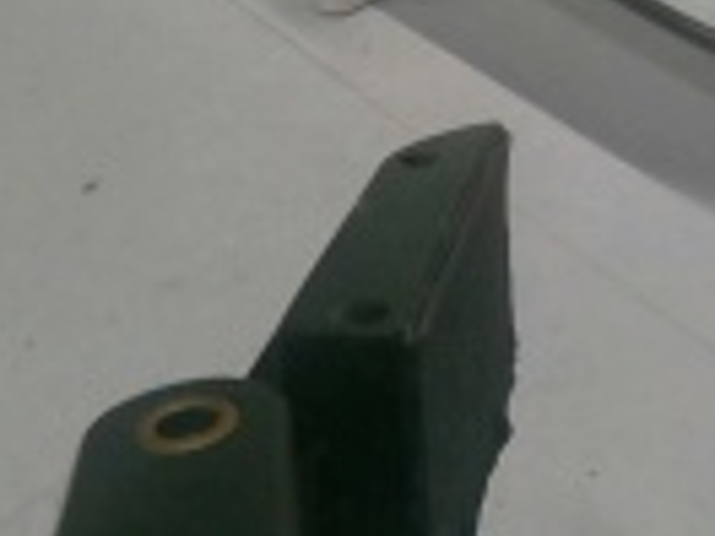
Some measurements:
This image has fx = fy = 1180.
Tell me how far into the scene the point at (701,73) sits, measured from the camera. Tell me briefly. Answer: From where the picture was taken, the point at (701,73) is about 21.7 centimetres away.
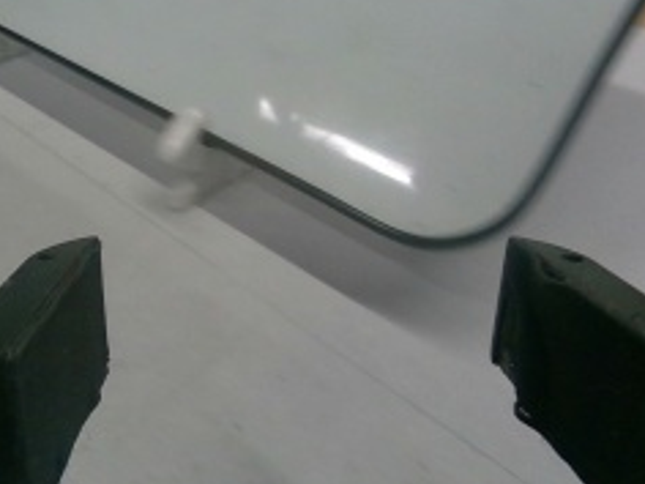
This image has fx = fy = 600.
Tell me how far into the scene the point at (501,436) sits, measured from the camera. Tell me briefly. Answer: From where the picture was taken, the point at (501,436) is about 17.3 centimetres away.
